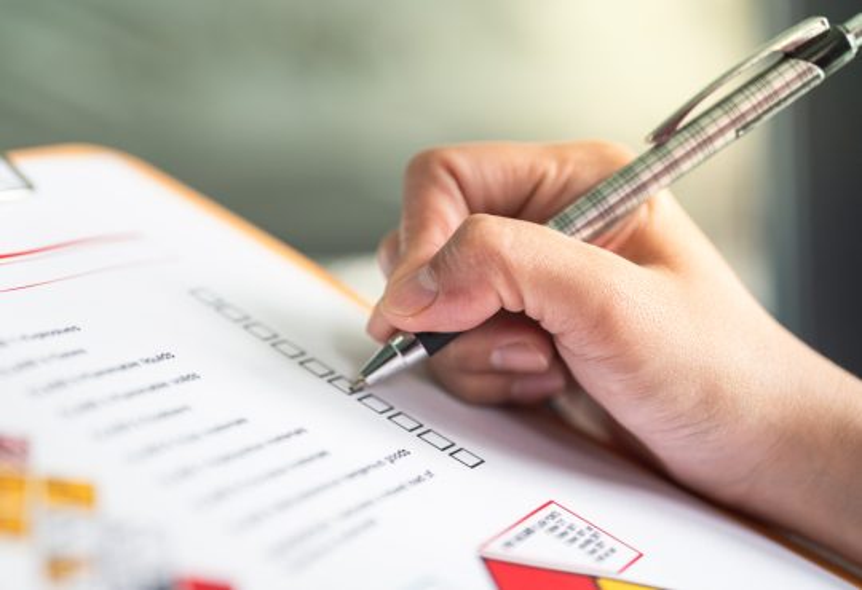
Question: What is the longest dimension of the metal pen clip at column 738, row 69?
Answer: 4.2 centimeters.

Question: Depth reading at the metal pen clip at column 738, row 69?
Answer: 26.5 centimeters.

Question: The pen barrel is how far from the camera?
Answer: 26.9 centimeters.

